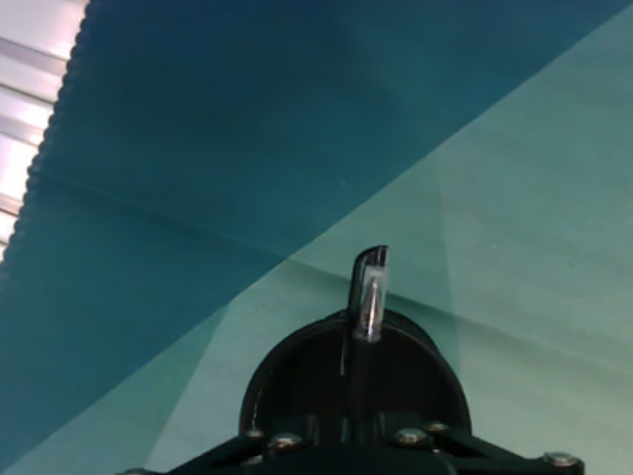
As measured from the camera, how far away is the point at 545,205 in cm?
36.1

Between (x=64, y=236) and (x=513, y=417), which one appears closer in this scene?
(x=513, y=417)

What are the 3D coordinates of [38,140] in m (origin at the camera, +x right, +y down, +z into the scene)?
(-0.148, -0.052, 0.393)

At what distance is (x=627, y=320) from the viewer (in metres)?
0.35

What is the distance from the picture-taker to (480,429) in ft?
1.19

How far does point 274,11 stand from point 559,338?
0.22 meters

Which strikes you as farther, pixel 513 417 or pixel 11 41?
pixel 11 41

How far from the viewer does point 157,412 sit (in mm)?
381

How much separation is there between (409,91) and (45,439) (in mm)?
266

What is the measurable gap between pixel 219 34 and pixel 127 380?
189 millimetres

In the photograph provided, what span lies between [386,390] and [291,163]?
0.467ft

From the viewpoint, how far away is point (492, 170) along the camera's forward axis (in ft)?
1.19

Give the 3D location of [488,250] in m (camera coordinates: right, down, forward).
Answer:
(0.088, 0.007, 0.363)

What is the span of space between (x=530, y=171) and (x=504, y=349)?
0.09 meters

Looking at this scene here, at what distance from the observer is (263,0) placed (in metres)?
0.38

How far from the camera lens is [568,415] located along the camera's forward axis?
14.05 inches

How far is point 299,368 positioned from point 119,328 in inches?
5.42

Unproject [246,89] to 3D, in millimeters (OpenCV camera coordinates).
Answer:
(-37, -78, 379)

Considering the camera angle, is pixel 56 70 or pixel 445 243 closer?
pixel 445 243

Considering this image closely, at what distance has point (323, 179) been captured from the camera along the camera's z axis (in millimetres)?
374

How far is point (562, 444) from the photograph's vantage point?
357mm
